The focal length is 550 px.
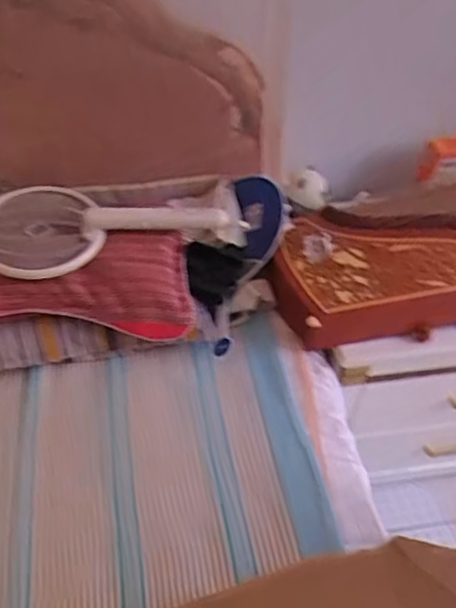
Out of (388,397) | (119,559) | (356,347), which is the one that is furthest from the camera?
(388,397)

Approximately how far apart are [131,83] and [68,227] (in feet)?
0.849

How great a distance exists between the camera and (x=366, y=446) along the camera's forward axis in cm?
118.4

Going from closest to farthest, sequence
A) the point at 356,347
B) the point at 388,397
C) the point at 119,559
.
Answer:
the point at 119,559 → the point at 356,347 → the point at 388,397

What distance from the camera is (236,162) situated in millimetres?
1147

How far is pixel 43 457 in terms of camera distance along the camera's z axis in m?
0.860

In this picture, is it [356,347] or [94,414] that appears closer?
[94,414]

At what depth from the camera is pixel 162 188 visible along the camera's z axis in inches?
44.13

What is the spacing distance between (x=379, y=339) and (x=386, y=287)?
8.8 centimetres

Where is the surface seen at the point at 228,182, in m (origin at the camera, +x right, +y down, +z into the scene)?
(-0.006, -0.217, 1.145)

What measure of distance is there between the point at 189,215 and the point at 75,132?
0.973 feet

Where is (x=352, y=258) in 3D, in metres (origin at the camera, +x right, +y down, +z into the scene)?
(0.205, -0.064, 1.004)

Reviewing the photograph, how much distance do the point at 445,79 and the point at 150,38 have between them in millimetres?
571

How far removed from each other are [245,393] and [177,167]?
0.462 m

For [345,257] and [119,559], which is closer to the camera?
[119,559]

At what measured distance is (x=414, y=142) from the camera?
1262 millimetres

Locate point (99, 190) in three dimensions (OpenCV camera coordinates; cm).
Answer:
(-24.6, -19.8, 108.5)

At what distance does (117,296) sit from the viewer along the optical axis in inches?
36.22

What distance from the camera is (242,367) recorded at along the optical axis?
94.3 centimetres

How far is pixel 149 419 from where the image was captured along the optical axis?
0.879 metres

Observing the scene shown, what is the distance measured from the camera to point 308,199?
1.189 metres

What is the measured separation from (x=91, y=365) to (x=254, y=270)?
0.334 meters
